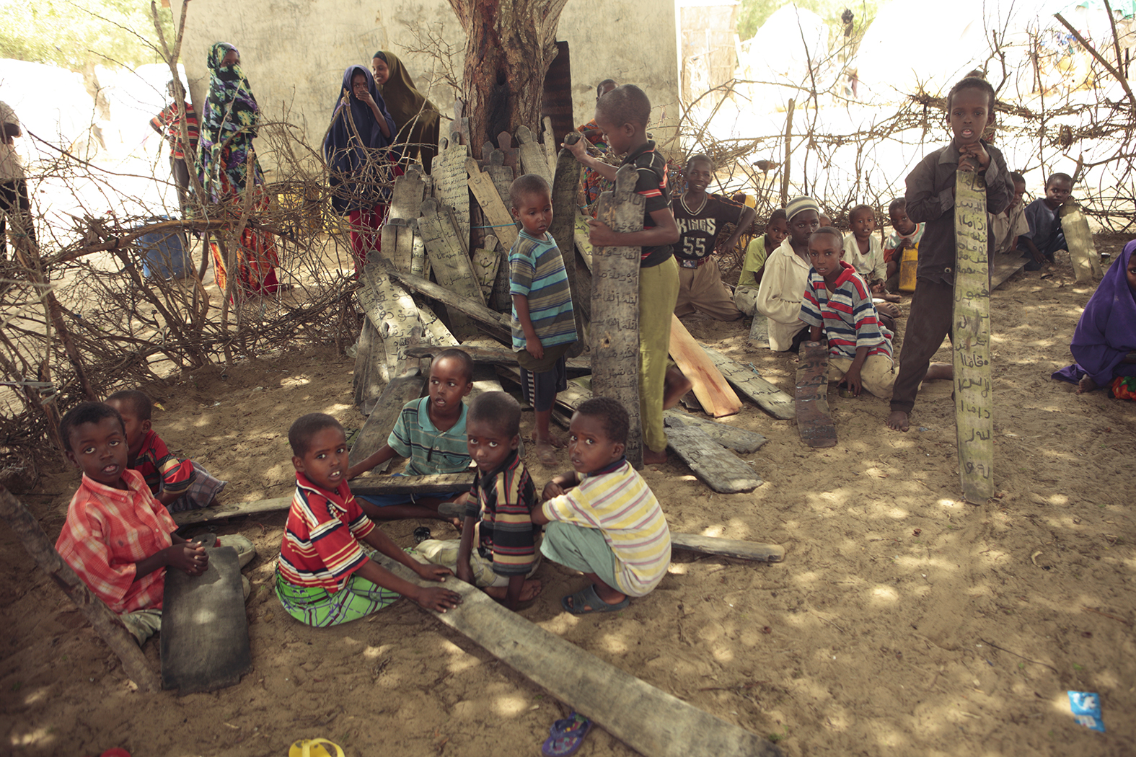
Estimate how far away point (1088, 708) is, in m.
2.062
